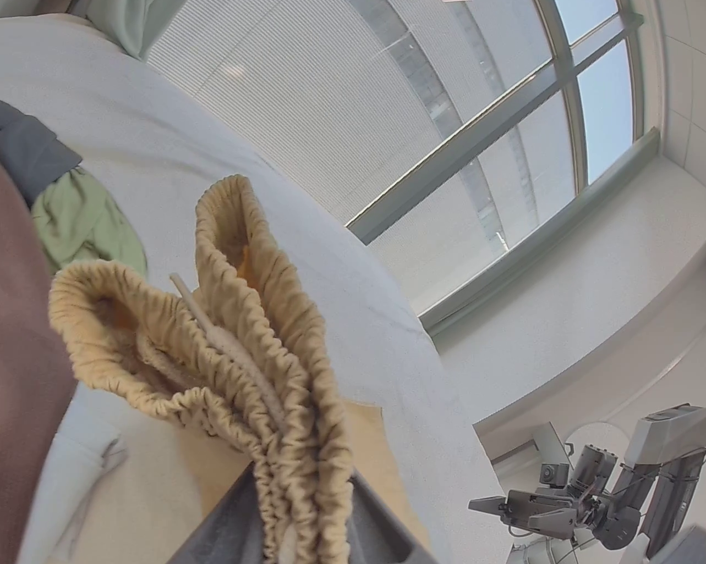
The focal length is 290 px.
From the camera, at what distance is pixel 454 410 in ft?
3.089

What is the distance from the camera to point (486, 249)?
6.660 ft

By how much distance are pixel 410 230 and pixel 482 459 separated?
1239mm

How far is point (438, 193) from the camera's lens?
62.38 inches

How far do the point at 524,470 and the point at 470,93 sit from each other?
2.702m

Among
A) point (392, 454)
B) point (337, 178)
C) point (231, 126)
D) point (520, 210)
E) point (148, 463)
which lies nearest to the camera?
point (148, 463)

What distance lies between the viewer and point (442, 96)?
4.247ft

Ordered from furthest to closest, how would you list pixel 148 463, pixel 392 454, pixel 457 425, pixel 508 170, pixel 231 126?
pixel 508 170
pixel 231 126
pixel 457 425
pixel 392 454
pixel 148 463

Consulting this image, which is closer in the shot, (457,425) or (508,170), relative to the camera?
(457,425)

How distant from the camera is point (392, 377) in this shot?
1.991ft

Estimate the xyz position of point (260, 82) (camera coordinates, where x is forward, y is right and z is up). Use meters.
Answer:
(0.991, -0.334, 0.817)

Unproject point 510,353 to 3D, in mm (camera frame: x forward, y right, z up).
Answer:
(1914, 1140, -481)

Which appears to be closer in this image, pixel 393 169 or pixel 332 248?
pixel 332 248

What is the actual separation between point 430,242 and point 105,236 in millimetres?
1800

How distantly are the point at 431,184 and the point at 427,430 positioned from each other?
4.023ft

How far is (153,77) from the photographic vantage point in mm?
612

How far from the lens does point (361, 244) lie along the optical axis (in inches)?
58.07

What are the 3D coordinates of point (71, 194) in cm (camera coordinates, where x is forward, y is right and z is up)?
(15.7, -22.1, 7.9)

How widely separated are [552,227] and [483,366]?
109.6 cm

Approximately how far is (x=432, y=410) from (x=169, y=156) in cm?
82.0

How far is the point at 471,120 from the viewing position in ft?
4.696

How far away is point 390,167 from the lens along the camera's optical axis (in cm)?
148.3

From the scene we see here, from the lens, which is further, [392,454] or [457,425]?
[457,425]
